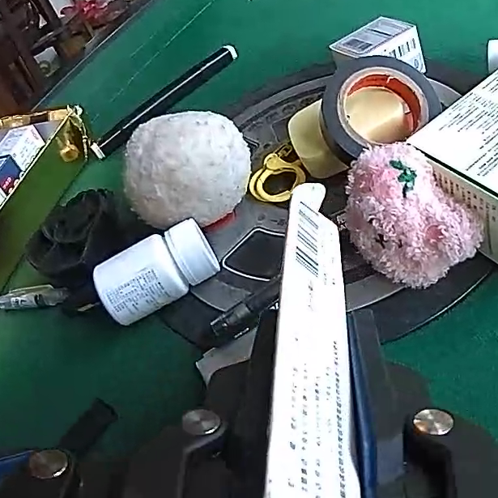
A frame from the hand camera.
1. If the photo were rotated 90 degrees clockwise, which would be further right: the white bottle at (x=155, y=271) or the white fluffy ball?
the white fluffy ball
2. To centre the white bottle at (x=155, y=271) in the shot, which way should the camera pan, right or left?
left
